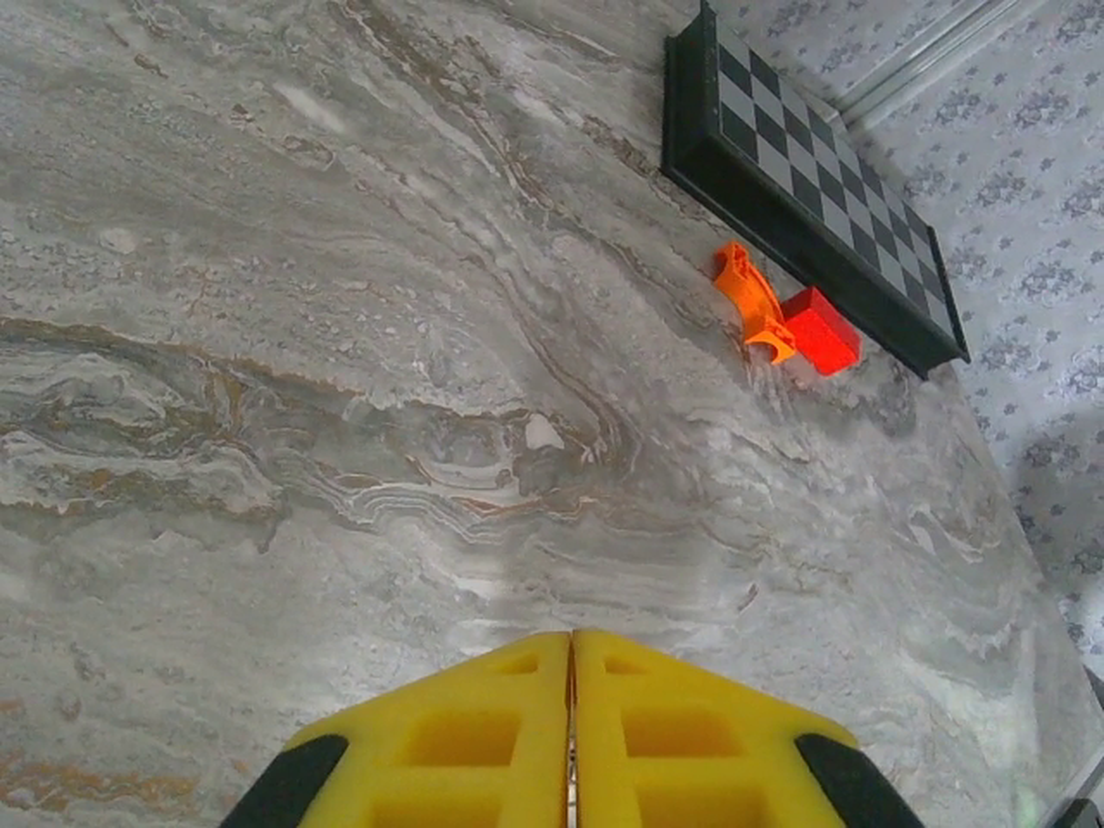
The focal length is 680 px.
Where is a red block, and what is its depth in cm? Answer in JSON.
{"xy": [830, 344], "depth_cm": 49.0}
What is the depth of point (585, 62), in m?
0.471
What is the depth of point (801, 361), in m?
0.501
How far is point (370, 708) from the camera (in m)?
0.070
